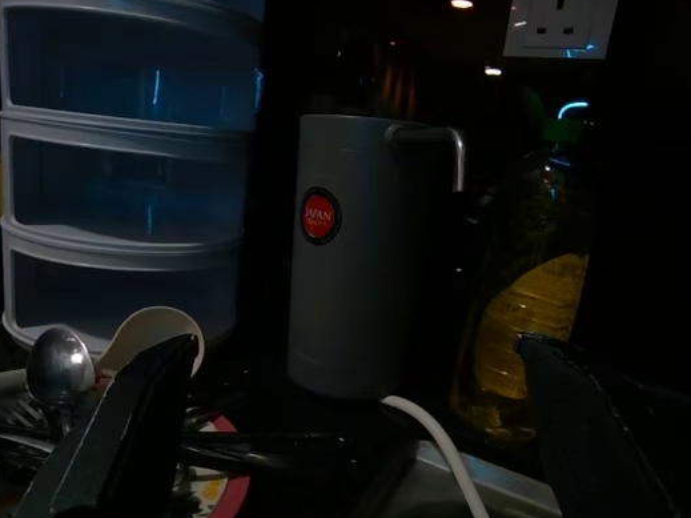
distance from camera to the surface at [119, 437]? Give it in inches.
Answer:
It's about 2.7 inches away.
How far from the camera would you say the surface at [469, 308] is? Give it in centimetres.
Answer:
49.6 centimetres from the camera.
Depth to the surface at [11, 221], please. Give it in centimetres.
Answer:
Estimated at 45.2 centimetres.
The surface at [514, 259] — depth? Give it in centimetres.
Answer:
The camera is 45.8 centimetres from the surface at [514, 259].
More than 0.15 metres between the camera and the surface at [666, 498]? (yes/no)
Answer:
no
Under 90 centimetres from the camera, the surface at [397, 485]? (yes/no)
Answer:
yes
